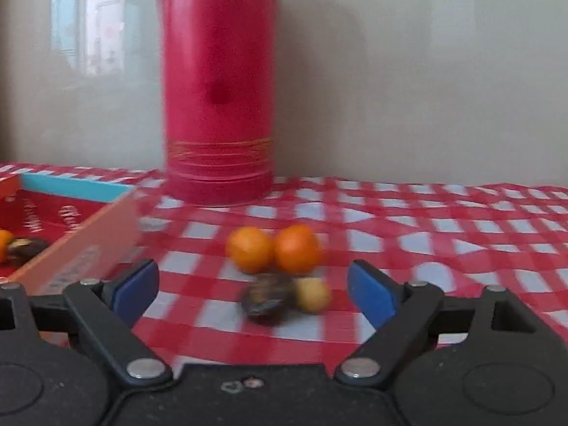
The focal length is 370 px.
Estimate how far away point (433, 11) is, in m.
0.423
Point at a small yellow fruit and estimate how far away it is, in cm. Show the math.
Pixel: (313, 294)
Edges: (309, 276), (317, 314)
Span in pixels = sqrt((317 - 309)^2 + (314 - 276)^2) = 39 px
Real span ≈ 2.5 cm
Distance = focal length * real span / span in pixels = 370 * 2.5 / 39 = 23.7 cm
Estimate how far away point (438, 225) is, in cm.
34.5
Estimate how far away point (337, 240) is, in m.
0.322
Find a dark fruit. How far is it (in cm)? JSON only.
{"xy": [266, 299], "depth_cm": 21.2}
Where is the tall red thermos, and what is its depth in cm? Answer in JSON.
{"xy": [217, 67], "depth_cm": 34.4}
